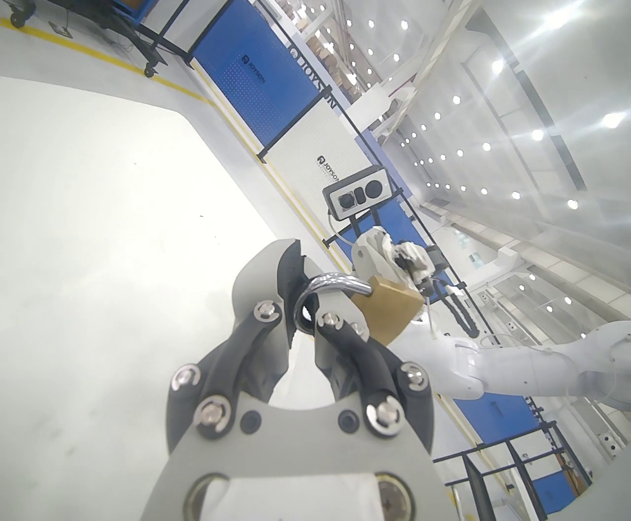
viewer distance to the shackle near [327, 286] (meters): 0.11
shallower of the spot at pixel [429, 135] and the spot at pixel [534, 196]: spot at pixel [534, 196]
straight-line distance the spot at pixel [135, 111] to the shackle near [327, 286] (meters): 0.56
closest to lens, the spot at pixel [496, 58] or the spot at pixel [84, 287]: spot at pixel [84, 287]
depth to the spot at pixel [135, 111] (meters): 0.44
